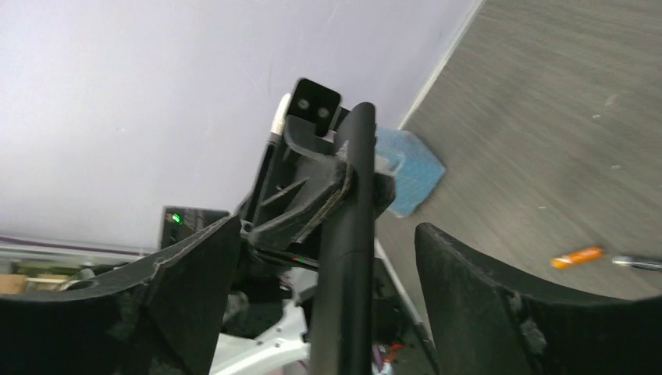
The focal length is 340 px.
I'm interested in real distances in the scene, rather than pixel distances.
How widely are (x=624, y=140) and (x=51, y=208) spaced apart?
0.807m

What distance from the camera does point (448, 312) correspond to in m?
0.109

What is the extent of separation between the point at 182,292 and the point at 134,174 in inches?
22.72

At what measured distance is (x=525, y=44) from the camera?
411mm

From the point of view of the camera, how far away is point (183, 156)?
0.589 meters

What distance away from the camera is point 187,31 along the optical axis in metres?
0.471

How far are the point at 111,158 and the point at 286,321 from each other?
40.1 cm

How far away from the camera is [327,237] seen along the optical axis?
0.153m

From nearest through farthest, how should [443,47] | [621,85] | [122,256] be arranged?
[621,85]
[443,47]
[122,256]

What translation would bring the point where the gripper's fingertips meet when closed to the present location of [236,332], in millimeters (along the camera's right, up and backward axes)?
(-91, -123, -178)

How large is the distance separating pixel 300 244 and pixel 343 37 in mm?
433

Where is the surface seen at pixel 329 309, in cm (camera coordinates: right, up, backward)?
(-0.1, -4.5, -12.5)

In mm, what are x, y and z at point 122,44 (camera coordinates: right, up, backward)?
(-288, 198, -458)

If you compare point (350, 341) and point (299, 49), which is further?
point (299, 49)

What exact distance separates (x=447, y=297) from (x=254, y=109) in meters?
0.522

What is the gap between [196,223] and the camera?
0.266 meters

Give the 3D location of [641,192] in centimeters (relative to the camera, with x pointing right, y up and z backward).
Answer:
(26.5, -0.3, -28.7)

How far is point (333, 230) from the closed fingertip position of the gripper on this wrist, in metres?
0.004

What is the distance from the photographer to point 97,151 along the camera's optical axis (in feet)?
1.776

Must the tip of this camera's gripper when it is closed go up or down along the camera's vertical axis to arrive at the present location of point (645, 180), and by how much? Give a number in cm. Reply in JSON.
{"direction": "up", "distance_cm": 2.4}

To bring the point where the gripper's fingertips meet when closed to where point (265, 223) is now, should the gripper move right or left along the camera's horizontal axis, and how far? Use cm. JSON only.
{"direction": "left", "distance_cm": 3.4}

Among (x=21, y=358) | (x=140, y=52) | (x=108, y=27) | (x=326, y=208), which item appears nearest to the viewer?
(x=21, y=358)

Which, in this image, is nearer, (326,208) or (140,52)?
(326,208)

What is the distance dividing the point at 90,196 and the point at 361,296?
63.8cm

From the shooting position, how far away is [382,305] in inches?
19.18

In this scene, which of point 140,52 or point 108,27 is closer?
point 108,27

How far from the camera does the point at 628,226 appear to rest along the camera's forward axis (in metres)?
0.290
